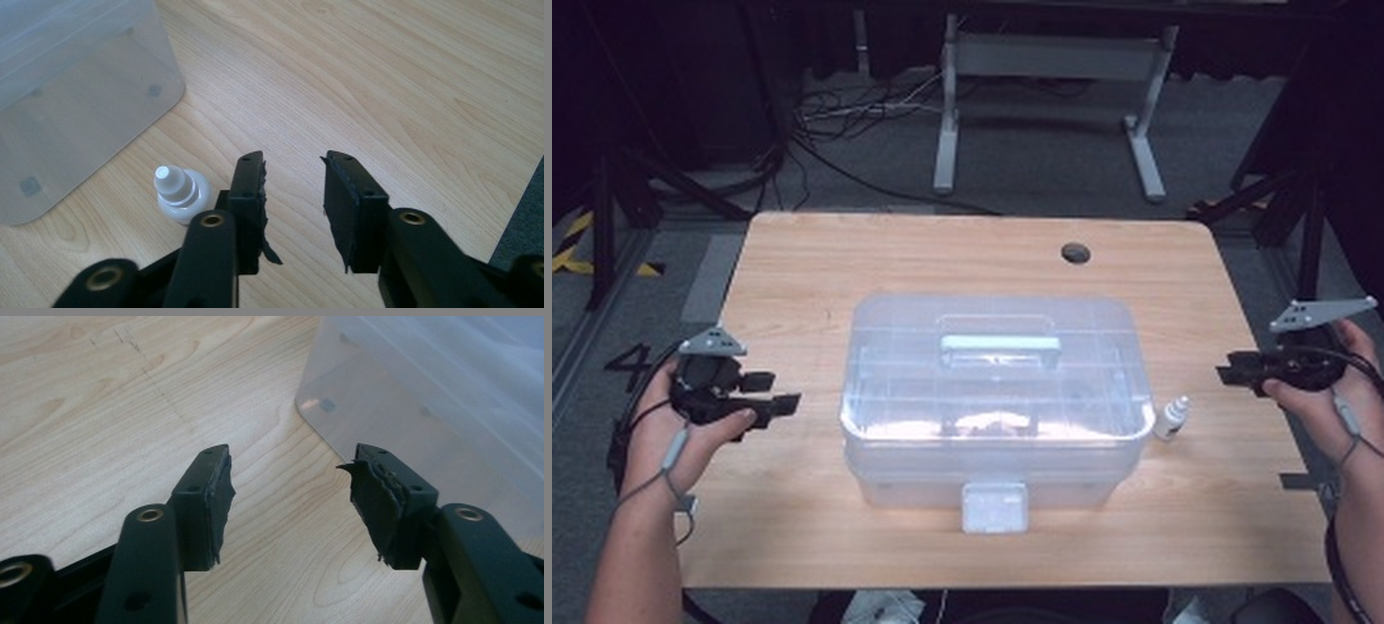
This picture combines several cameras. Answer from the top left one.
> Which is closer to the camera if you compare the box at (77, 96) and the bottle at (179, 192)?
bottle
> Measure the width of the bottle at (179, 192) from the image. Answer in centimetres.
3.0
